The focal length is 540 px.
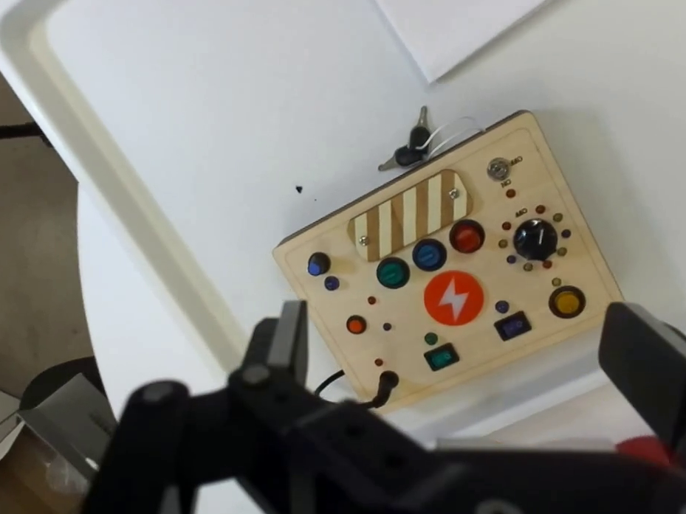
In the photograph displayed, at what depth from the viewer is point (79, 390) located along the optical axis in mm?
756

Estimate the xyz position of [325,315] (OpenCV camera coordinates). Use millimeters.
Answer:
(-13, 43, 391)

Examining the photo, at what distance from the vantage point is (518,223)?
348mm

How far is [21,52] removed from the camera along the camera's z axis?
0.409 meters

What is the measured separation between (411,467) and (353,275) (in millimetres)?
295

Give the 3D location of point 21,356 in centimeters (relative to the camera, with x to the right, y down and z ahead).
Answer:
(-82.3, 25.6, 140.0)

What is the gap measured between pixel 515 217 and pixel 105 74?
313 millimetres

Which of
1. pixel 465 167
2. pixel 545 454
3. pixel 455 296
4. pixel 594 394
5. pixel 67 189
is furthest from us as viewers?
pixel 67 189

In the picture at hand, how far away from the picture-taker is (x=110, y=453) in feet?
0.303

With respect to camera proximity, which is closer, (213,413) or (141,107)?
(213,413)

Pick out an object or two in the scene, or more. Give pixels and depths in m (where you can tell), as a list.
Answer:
- small orange button (356,324): 0.386 m
- black cable (329,381)

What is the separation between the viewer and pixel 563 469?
0.300 feet

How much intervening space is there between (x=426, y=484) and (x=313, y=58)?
341 millimetres

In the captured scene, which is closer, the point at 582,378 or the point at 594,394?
the point at 582,378

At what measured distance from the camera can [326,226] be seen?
0.370 m

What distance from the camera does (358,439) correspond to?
9.0 cm

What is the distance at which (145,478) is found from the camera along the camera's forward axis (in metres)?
0.087

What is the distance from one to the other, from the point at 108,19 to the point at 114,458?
0.387 m
